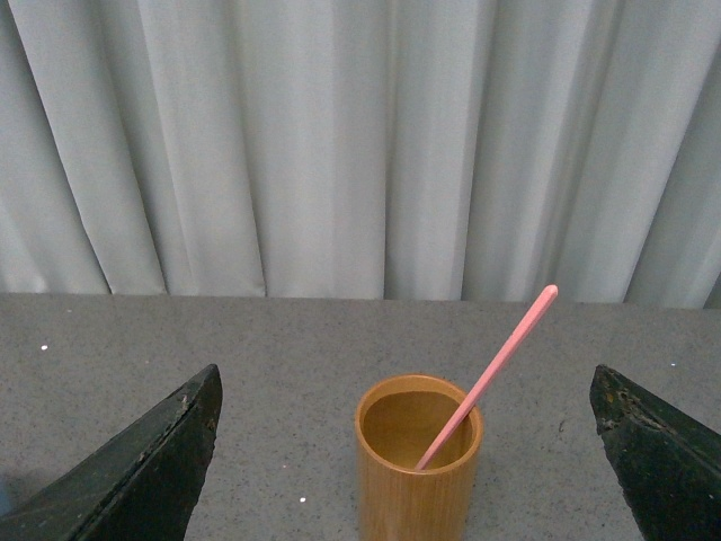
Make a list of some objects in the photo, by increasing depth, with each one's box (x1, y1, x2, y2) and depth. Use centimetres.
1. brown cup: [355, 374, 483, 541]; 33.2 cm
2. gray curtain: [0, 0, 721, 308]; 56.8 cm

